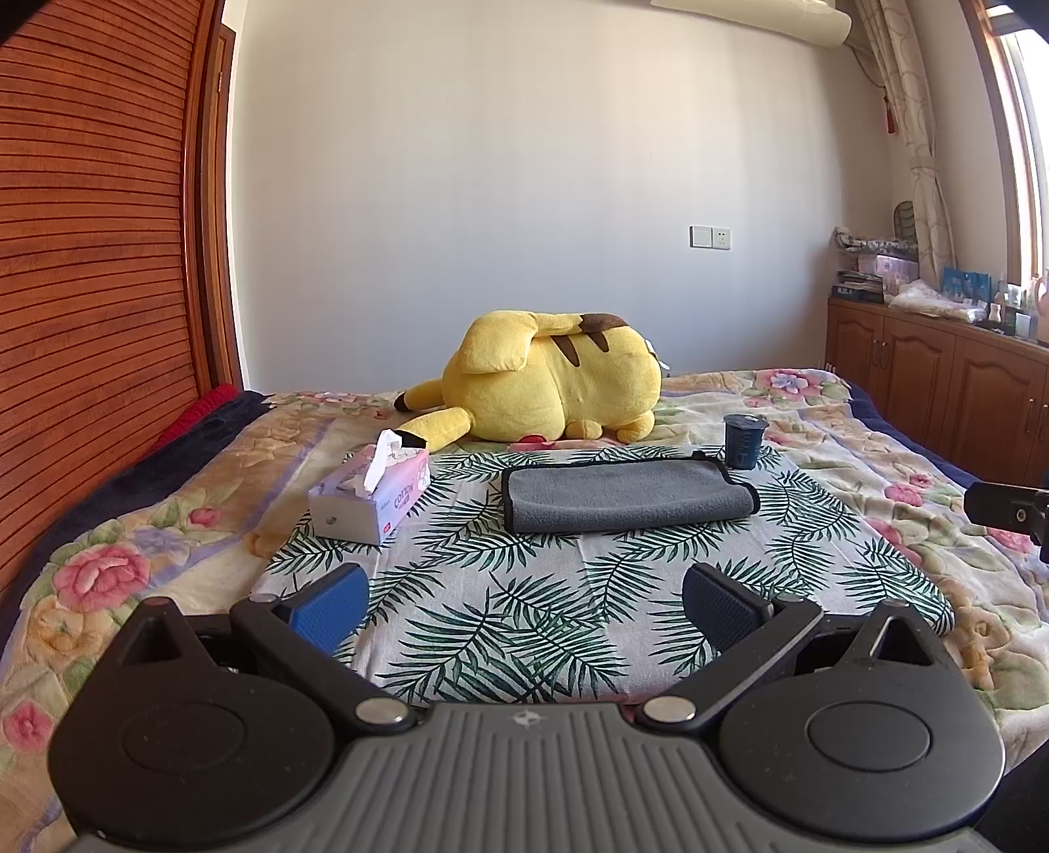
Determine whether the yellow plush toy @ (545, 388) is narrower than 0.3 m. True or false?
true
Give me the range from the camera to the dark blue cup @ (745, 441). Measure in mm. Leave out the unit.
628
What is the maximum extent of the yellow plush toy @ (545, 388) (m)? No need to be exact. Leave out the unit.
0.38
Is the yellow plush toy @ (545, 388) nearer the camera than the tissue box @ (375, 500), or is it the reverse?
tissue box
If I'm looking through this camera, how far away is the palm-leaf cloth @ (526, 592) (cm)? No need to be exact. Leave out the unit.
41
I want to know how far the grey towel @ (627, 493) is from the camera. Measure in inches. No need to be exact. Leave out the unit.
22
